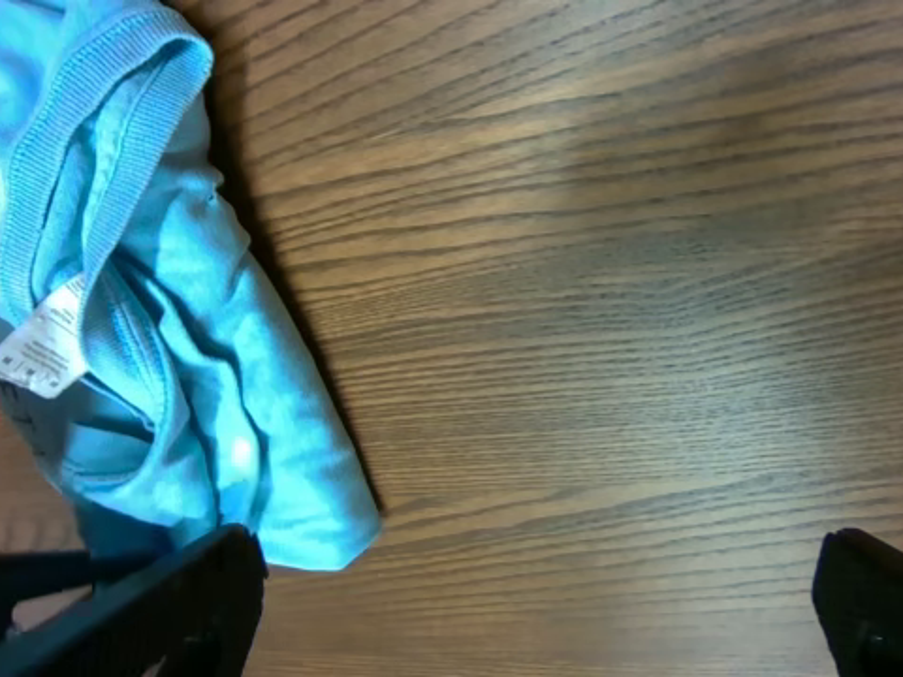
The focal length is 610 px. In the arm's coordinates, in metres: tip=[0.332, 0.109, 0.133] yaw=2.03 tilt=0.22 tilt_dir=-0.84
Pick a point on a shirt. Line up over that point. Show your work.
Shirt: at (149, 322)
Going straight down, the gripper lands at: (626, 253)
Gap right in the picture ≈ -0.165 m
Gap up in the picture ≈ -0.022 m
Picture right, in the arm's axes = (cos(yaw), sin(yaw)) = (cos(2.03), sin(2.03)) = (-0.443, 0.896)
Picture up, in the arm's axes = (-sin(yaw), cos(yaw)) = (-0.896, -0.443)
Move = gap right * picture right + gap up * picture up = -0.165 * (-0.443, 0.896) + (-0.022) * (-0.896, -0.443) = (0.093, -0.138) m
New position = tip + move = (0.332, 0.109) + (0.093, -0.138) = (0.425, -0.029) m
Distance to move = sqrt(0.093^2 + (-0.138)^2) = 0.166 m
Lined up to begin with (within 0.02 m)? 0.166 >= 0.02, so no
